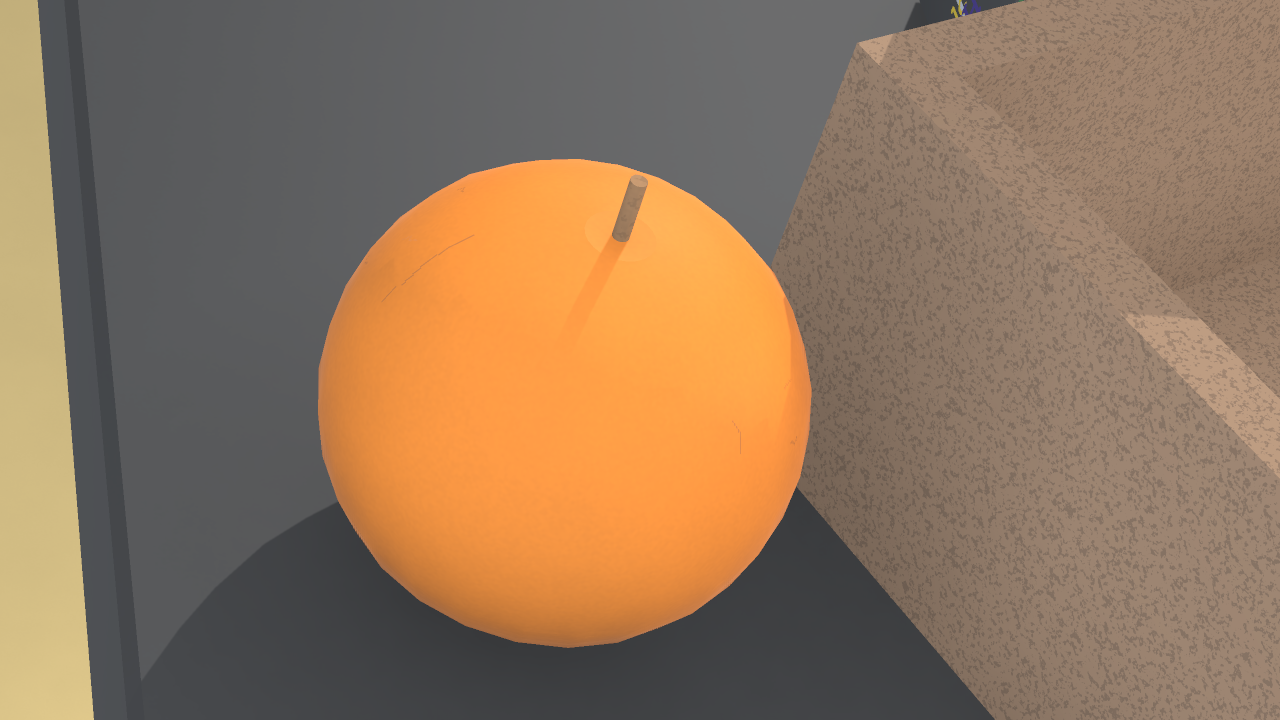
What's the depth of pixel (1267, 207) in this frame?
approx. 21.1 inches
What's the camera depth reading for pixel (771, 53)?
approx. 22.1 inches
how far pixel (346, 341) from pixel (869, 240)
approx. 3.3 inches
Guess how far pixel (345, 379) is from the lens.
approx. 16.3 inches
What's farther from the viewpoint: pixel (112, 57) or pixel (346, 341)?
pixel (112, 57)
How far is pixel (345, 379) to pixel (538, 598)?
approx. 1.6 inches
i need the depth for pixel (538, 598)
approx. 16.1 inches
